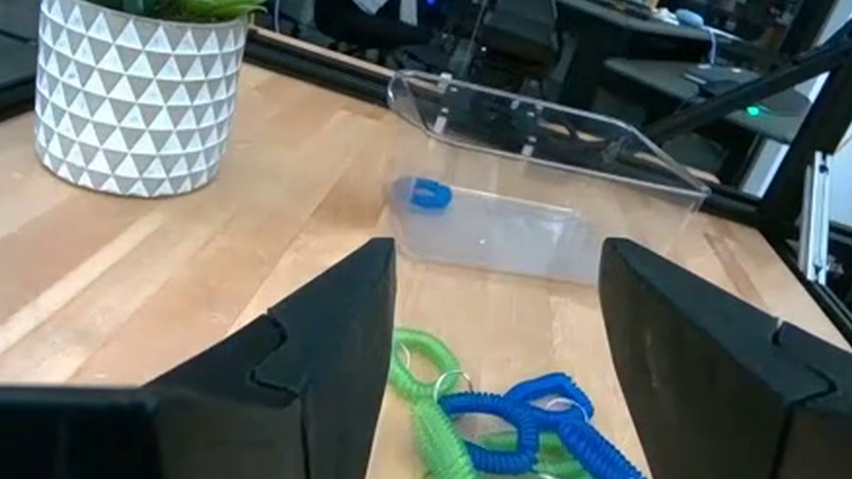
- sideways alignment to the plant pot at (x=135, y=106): 7.9 in left
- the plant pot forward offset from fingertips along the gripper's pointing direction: 11.5 in
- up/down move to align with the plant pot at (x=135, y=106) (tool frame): 2.1 in down
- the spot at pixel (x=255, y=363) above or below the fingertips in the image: below
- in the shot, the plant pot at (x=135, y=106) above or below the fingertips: above
